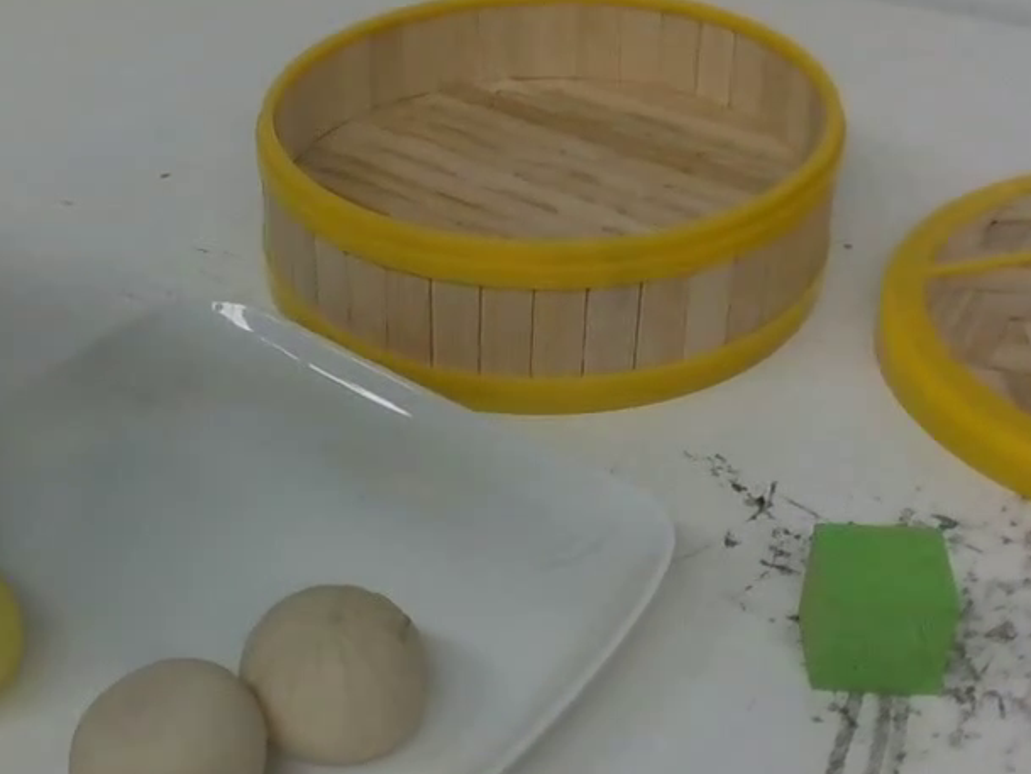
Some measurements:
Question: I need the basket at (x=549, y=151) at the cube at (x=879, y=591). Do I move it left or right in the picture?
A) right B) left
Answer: A

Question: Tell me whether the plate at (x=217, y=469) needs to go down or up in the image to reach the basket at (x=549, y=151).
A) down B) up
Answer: B

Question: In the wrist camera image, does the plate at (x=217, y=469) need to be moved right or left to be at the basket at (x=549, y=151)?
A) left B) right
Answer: B

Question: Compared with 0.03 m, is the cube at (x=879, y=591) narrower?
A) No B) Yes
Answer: A

